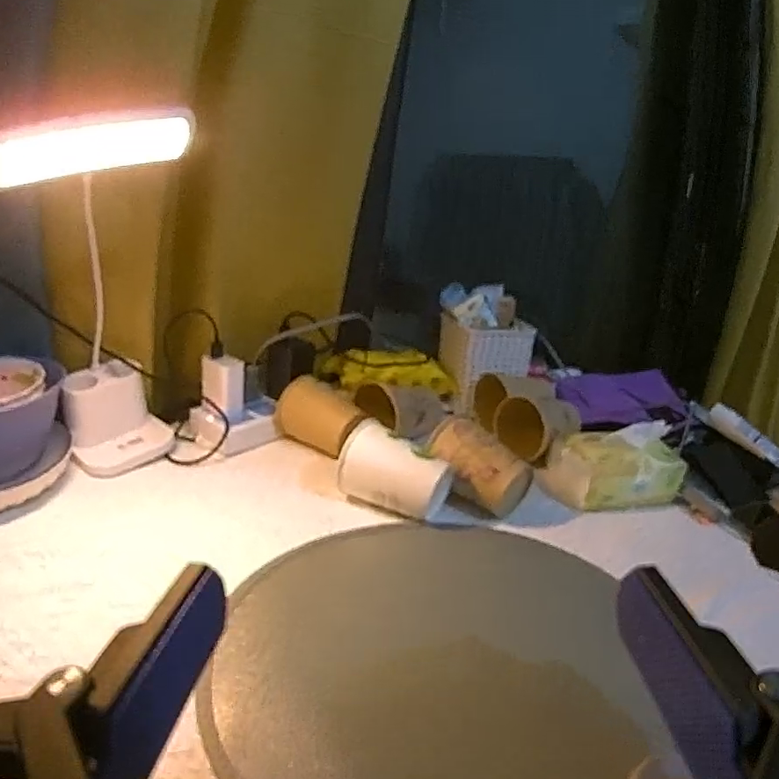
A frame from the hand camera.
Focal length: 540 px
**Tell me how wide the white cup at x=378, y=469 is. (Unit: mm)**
59 millimeters

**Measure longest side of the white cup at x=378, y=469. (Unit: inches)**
It comes to about 3.7 inches.

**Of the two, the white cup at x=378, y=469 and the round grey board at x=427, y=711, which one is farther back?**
Looks like the white cup.

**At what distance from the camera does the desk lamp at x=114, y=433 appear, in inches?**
The camera is 18.6 inches from the desk lamp at x=114, y=433.

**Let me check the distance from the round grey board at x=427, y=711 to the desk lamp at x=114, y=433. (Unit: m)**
Approximately 0.395 meters.

